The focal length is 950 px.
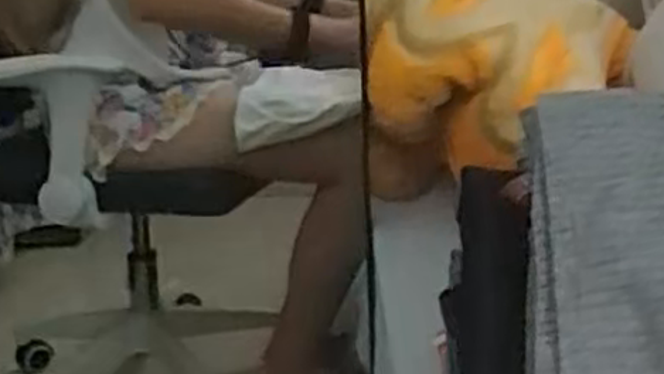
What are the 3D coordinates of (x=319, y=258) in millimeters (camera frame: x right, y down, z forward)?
(-21, 126, 1700)

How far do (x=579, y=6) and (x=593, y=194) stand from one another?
0.424 meters

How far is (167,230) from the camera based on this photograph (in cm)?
288.0

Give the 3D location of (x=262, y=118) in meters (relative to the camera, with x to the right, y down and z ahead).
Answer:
(-0.107, -0.107, 1.490)

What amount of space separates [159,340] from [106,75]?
0.621 meters

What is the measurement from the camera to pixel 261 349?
1907 millimetres

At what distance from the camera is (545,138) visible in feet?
1.795

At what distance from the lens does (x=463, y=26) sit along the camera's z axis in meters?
0.725

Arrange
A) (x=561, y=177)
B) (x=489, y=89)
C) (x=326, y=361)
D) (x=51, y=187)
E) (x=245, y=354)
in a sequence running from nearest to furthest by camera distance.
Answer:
(x=561, y=177), (x=489, y=89), (x=51, y=187), (x=326, y=361), (x=245, y=354)

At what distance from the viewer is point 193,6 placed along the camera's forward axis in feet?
4.805

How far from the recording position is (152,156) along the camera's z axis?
5.037ft

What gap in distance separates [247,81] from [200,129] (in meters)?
0.179

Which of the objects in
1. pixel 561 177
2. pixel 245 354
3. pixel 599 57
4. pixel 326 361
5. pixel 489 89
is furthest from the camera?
pixel 245 354

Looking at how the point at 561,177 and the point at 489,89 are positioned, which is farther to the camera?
the point at 489,89

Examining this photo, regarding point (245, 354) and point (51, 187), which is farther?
point (245, 354)

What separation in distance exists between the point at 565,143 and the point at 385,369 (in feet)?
1.350

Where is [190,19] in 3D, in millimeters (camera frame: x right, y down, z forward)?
(-218, -261, 1490)

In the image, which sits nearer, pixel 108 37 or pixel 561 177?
pixel 561 177

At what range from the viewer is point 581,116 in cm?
55.5

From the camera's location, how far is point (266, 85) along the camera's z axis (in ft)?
5.333

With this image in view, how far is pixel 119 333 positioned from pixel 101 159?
0.509 m

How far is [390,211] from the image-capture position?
899mm
